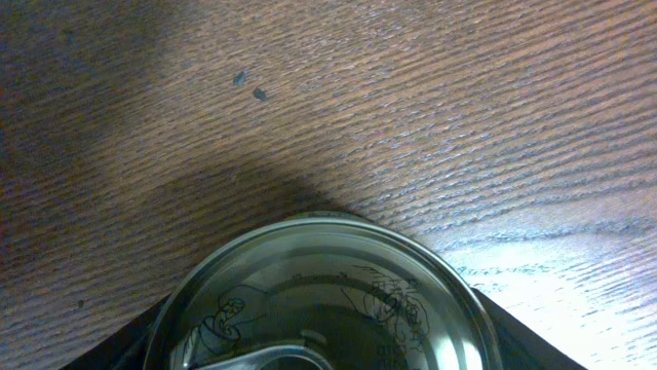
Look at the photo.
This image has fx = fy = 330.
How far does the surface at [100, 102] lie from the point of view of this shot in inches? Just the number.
4.1

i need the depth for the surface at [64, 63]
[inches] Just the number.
4.1

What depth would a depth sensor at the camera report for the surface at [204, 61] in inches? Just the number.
4.1

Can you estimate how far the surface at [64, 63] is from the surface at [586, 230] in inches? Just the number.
6.9

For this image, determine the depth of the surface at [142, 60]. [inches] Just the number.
4.1

